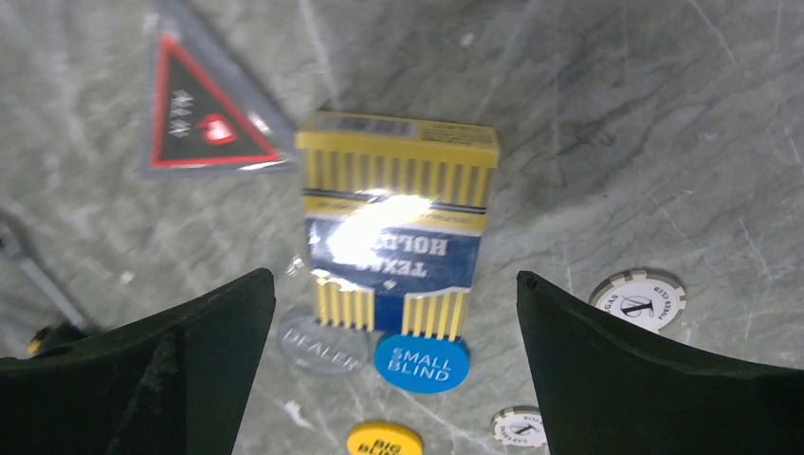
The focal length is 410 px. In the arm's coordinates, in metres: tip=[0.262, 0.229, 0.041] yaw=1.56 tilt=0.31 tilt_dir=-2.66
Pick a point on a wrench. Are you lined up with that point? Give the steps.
Wrench: pixel (15, 251)
Spot straight below the gripper: (397, 263)
Offset right in the image ≈ -0.194 m
Offset up in the image ≈ -0.023 m (measured parallel to the ground, though from here the point appears above the landing spot)
Image right, in the arm's axes = (cos(yaw), sin(yaw)) = (cos(1.56), sin(1.56)) = (0.011, 1.000)
Image up, in the arm's axes = (-sin(yaw), cos(yaw)) = (-1.000, 0.011)
Move = offset right * image right + offset up * image up = -0.194 * (0.011, 1.000) + (-0.023) * (-1.000, 0.011) = (0.021, -0.194) m
New position = tip + move = (0.262, 0.229) + (0.021, -0.194) = (0.283, 0.035) m
Distance to move = sqrt(0.021^2 + (-0.194)^2) = 0.195 m
Lined up (within 0.02 m)? 0.195 >= 0.02, so no
